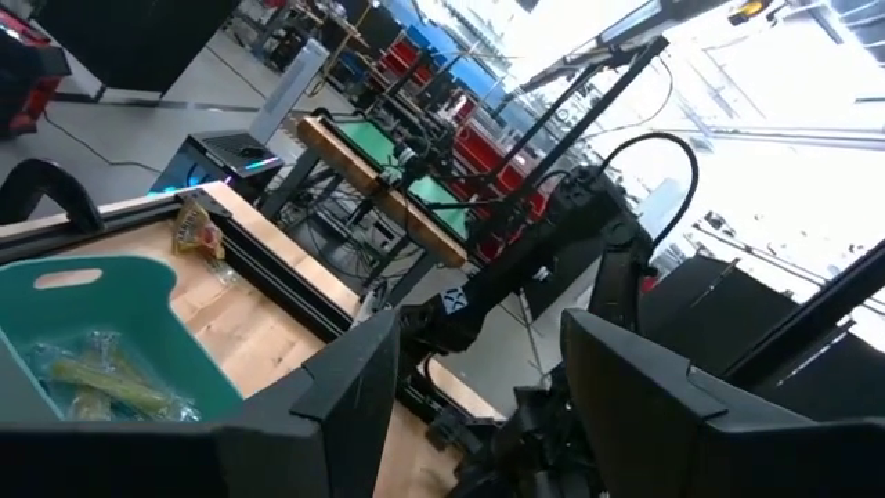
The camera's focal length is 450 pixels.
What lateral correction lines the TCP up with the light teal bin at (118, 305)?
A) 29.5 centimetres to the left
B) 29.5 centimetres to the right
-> A) 29.5 centimetres to the left
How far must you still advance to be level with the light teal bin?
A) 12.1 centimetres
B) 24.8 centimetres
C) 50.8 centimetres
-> B) 24.8 centimetres
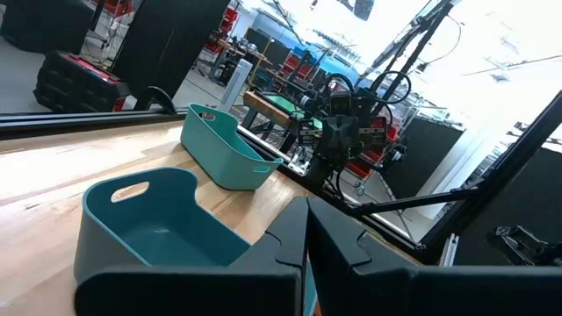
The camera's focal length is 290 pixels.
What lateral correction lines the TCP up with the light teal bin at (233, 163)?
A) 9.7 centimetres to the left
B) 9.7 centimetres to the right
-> A) 9.7 centimetres to the left
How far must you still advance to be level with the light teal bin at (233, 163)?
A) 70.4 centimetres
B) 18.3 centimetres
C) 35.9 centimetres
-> C) 35.9 centimetres
